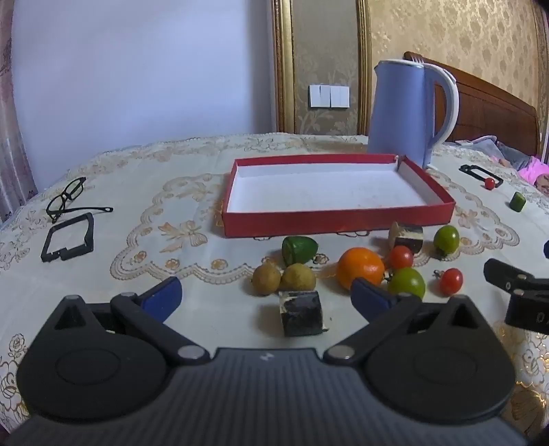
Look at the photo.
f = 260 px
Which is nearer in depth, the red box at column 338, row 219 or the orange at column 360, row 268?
Between the red box at column 338, row 219 and the orange at column 360, row 268, the one more in the foreground is the orange.

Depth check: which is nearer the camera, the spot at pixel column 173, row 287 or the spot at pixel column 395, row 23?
Comparing the spot at pixel column 173, row 287 and the spot at pixel column 395, row 23, the smaller distance from the camera belongs to the spot at pixel column 173, row 287.

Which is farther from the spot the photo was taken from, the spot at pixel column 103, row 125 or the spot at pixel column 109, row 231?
Between the spot at pixel column 103, row 125 and the spot at pixel column 109, row 231, the object deeper in the scene is the spot at pixel column 103, row 125.

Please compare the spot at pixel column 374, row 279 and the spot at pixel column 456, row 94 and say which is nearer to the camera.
Between the spot at pixel column 374, row 279 and the spot at pixel column 456, row 94, the one more in the foreground is the spot at pixel column 374, row 279.

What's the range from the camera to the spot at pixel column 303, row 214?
Along the camera's viewing axis, the spot at pixel column 303, row 214 is 0.283 m out.

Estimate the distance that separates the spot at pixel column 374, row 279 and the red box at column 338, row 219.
The distance from the spot at pixel column 374, row 279 to the red box at column 338, row 219 is 0.098 m.

